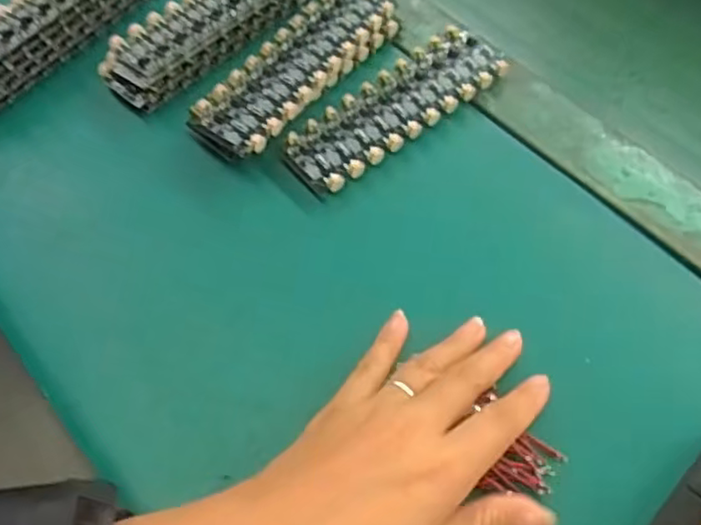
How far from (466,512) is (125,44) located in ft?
1.155

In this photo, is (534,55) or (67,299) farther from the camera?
(534,55)

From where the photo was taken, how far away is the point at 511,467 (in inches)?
11.75

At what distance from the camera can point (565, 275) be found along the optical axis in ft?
1.263

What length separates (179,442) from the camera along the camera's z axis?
1.042 feet

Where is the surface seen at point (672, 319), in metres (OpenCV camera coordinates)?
(0.179, 0.032, 0.362)

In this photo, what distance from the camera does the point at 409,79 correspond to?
1.396 feet

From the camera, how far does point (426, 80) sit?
424 millimetres

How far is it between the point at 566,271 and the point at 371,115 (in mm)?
153

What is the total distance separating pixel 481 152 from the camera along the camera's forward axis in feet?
1.332

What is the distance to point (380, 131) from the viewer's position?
405 mm

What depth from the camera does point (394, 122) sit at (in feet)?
1.338

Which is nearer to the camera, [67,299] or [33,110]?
[67,299]

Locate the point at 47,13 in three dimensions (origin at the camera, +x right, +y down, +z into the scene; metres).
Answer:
(-0.199, -0.164, 0.427)

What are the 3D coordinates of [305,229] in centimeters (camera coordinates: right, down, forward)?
(-2.7, -1.9, 38.0)

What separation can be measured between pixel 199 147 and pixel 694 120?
0.325 metres

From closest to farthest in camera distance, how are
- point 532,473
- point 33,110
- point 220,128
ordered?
1. point 532,473
2. point 220,128
3. point 33,110

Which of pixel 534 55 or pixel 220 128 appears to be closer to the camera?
pixel 220 128

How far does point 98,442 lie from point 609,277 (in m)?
0.290

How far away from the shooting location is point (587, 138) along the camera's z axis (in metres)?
0.407

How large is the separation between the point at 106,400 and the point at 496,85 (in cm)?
30.7

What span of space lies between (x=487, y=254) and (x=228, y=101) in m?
0.185

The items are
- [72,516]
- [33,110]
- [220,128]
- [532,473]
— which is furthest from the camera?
[33,110]
